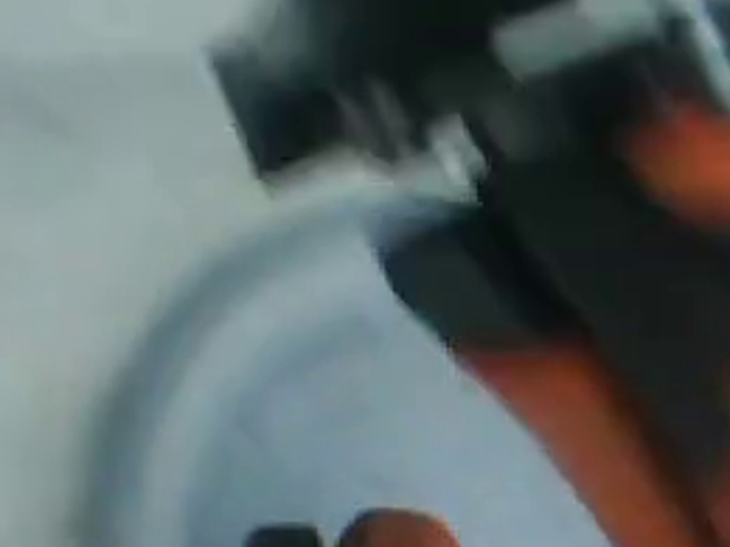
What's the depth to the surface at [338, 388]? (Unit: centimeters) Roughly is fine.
35 centimeters

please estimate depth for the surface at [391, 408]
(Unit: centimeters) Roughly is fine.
36 centimeters

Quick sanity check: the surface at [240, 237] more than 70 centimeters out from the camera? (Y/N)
N

